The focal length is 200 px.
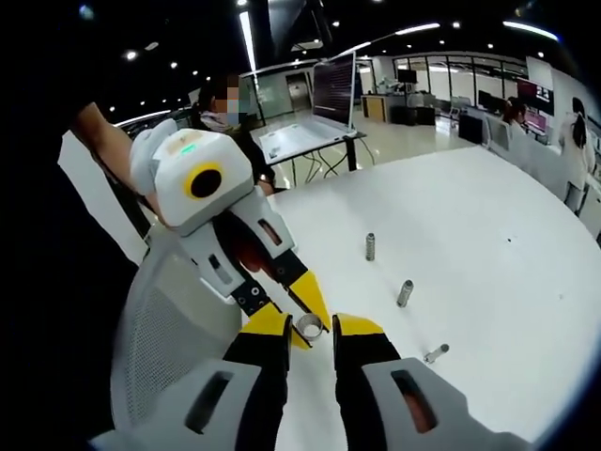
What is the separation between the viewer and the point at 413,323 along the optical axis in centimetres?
23.9

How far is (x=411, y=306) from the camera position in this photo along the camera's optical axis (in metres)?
0.26

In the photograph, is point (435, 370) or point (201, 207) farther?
point (435, 370)

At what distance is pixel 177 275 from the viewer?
27.2 centimetres

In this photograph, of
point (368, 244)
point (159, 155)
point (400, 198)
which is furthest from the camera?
point (400, 198)

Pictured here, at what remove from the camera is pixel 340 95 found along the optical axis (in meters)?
0.47

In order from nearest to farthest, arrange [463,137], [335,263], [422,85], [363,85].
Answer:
[335,263] → [463,137] → [422,85] → [363,85]

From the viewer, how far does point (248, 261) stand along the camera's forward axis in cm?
17.5

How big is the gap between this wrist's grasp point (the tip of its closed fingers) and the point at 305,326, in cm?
1.8

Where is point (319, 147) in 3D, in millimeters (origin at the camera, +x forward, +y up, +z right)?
(500, 221, 31)

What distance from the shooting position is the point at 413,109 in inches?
142.49

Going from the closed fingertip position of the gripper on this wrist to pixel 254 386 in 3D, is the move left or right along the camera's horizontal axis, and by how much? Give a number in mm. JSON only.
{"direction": "left", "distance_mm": 21}

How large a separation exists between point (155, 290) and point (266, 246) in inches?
8.78

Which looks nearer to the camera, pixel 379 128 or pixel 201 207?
pixel 201 207

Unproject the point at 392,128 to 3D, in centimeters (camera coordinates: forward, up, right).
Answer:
(369.4, 222.5, 184.1)

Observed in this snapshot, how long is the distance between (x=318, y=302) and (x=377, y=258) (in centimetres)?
24.2

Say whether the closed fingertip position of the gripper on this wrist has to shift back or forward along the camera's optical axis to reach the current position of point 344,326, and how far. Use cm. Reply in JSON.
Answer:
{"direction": "back", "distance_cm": 3.5}

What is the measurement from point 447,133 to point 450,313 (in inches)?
182.36

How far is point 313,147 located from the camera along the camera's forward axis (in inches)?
19.54

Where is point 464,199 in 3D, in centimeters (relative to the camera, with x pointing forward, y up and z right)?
(41.9, 8.2, 42.9)

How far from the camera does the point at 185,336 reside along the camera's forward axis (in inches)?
9.13

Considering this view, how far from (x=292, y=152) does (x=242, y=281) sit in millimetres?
431

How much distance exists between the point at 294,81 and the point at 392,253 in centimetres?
601.6

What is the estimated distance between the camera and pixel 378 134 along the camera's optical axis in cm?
337.4

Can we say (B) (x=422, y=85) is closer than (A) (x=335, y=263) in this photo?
No

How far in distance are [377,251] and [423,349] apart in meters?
0.20

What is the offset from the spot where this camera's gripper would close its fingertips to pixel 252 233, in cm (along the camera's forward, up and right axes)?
(2.7, 5.9, -4.8)
